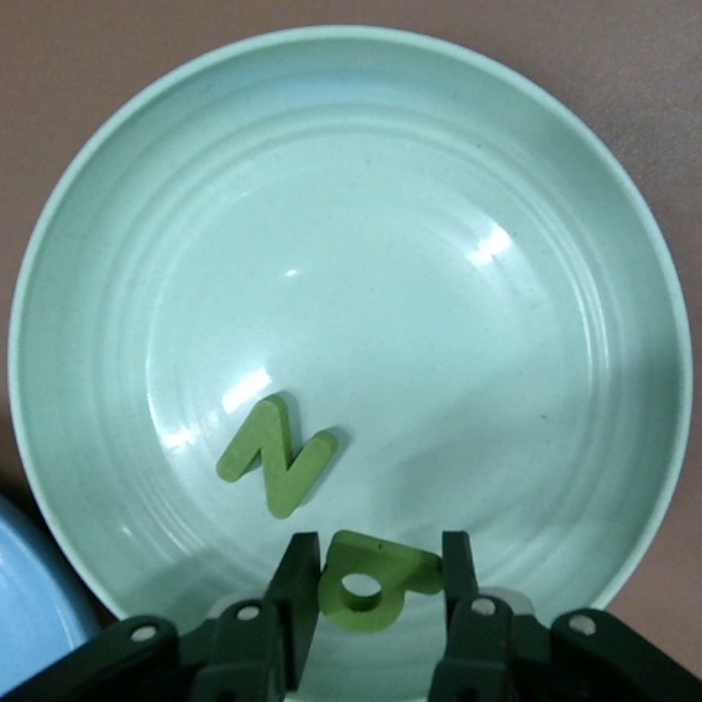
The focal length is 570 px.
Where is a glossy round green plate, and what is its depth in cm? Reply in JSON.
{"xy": [353, 223], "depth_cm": 17.8}
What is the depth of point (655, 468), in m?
0.16
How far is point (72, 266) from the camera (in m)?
0.17
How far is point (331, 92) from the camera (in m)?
0.17
